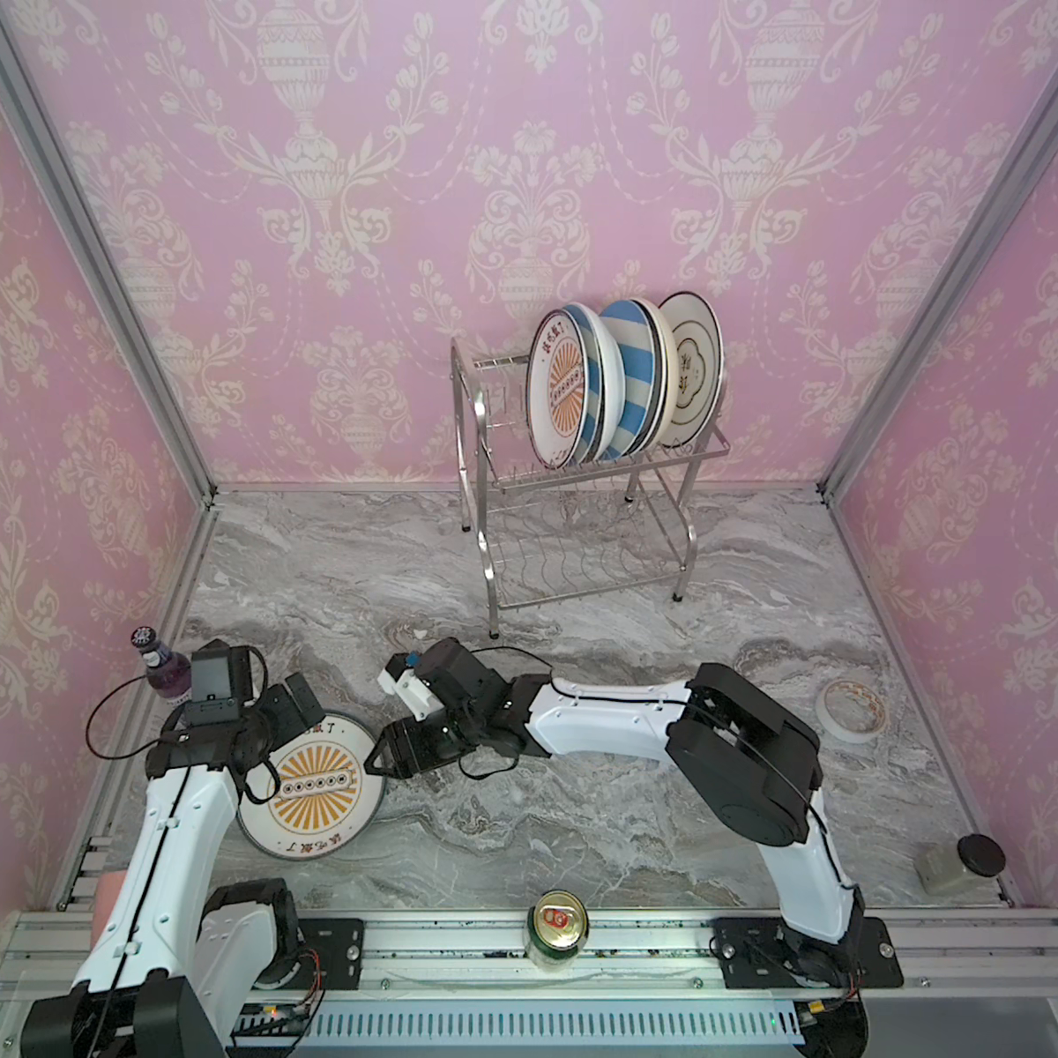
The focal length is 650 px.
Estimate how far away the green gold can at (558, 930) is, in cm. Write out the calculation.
Physical span ≈ 6.7 cm
Edge pixels: (525, 930), (591, 930)
Span in pixels = 591 − 525 = 66 px
Depth = focal length × physical span ÷ span in pixels = 650 × 6.7 ÷ 66 = 66.0 cm
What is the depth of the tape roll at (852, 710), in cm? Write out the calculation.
Physical span ≈ 10.3 cm
Edge pixels: (817, 710), (888, 710)
Span in pixels = 888 − 817 = 71 px
Depth = focal length × physical span ÷ span in pixels = 650 × 10.3 ÷ 71 = 94.3 cm
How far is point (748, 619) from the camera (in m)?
1.054
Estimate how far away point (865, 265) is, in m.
0.938
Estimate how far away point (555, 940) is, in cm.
67.2
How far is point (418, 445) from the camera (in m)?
1.201
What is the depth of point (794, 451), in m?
1.208
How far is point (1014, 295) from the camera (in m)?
0.884
